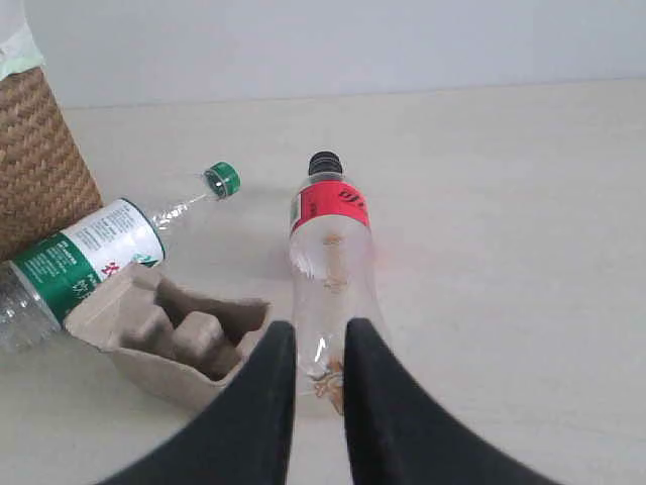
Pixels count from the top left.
Q1. Locate the wastebasket and estimate the distance from the camera (millimeters).
A1. (30, 152), 395 millimeters

Q2. Let me check the distance from the point at (521, 235) to the point at (141, 350). Give it in millimeters.
A2. 292

Q3. Estimate the camera's range to the green-capped bottle seen at (86, 254). Give it in millimeters.
A3. 363

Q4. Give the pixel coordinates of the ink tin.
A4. not found

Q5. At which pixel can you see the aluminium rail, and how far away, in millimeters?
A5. not found

Q6. How far is the point at (85, 347) away from the point at (605, 247) (millimeters)?
A6. 390

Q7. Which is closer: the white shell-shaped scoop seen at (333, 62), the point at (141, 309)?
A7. white shell-shaped scoop not visible

